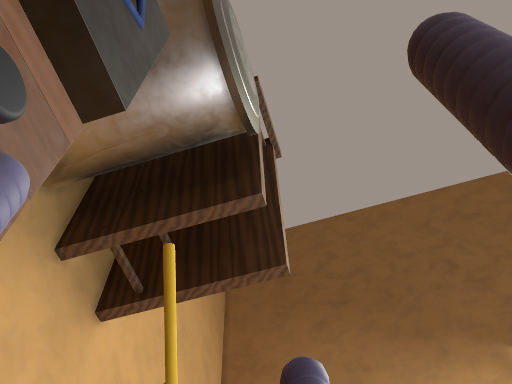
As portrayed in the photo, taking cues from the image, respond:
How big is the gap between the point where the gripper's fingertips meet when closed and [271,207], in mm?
2213

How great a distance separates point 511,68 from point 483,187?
4899 mm

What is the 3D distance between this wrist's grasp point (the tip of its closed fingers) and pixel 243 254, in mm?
1976

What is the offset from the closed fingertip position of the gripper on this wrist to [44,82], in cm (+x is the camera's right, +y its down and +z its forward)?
(-24.8, -13.6, 43.5)

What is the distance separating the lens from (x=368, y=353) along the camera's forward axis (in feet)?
11.003

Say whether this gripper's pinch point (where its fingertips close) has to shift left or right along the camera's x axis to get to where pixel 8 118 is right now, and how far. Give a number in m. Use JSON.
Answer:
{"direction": "left", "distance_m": 0.113}

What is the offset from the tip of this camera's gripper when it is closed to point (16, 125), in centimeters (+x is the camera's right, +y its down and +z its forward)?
(-24.2, -7.4, 35.6)

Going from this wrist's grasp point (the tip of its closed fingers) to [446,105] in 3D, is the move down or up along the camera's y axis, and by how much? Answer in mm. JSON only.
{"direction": "up", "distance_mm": 23}

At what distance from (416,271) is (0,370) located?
3.166m

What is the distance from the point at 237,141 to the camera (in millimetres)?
2252

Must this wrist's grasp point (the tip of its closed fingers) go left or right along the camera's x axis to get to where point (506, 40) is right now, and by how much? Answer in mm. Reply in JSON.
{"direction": "right", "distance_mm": 46}

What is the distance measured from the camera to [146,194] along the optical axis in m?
2.065

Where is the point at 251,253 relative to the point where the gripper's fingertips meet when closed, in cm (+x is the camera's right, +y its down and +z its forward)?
(-1.7, 25.8, 194.6)

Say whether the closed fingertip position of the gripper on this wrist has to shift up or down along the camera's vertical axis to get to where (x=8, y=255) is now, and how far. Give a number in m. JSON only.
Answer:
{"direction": "down", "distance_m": 0.207}

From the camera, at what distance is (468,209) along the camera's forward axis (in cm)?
431.3

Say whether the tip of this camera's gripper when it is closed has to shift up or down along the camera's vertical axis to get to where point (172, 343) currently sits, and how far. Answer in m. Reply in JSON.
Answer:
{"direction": "down", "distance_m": 0.217}

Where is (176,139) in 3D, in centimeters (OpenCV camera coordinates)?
(-29.7, -19.6, 181.0)

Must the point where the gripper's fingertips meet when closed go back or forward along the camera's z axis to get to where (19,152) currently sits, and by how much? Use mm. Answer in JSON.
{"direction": "forward", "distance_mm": 348}

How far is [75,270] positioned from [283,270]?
86.0cm

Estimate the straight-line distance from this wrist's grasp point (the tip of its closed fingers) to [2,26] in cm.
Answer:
50.0
